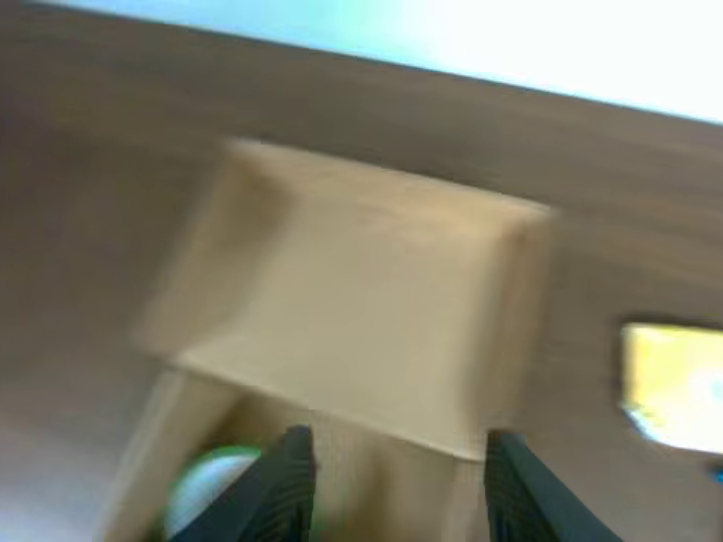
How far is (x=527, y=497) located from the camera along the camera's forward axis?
0.07 m

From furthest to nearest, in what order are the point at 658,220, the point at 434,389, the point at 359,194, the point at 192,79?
the point at 192,79, the point at 658,220, the point at 359,194, the point at 434,389

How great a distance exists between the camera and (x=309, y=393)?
0.947ft

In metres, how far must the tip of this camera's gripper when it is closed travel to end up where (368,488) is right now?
0.29

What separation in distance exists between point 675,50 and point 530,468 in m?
0.40

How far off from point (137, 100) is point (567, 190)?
17.33 inches

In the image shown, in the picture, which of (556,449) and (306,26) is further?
(306,26)

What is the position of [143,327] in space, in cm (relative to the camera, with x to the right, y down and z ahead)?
(-18.7, 4.9, 43.7)

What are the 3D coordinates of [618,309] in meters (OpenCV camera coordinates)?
(0.198, 0.030, 0.362)

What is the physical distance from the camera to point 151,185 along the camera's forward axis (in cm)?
48.7

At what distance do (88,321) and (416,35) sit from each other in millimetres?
390

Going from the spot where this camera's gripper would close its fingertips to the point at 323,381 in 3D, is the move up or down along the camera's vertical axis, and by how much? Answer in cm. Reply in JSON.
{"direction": "down", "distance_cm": 3.0}

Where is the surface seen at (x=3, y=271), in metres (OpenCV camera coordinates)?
(-0.336, 0.001, 0.485)

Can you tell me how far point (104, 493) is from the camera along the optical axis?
0.40 meters

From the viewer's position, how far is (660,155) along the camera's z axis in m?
0.40

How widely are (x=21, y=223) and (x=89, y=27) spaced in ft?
0.80

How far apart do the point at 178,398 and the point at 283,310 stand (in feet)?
0.27

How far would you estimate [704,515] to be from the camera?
307 millimetres

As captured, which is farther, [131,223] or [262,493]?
[131,223]

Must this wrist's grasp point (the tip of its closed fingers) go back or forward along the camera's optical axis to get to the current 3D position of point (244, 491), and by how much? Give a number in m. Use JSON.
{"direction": "back", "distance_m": 0.026}

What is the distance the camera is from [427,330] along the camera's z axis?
0.29m

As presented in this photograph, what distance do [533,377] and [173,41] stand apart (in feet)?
1.66

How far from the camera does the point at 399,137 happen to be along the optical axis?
452mm

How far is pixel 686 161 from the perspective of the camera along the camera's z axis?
389mm

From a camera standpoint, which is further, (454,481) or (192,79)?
(192,79)

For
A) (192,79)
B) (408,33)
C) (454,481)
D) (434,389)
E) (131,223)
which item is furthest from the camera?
(192,79)

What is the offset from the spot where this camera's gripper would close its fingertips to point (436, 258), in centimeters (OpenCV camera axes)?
(3.9, -4.3, 20.7)
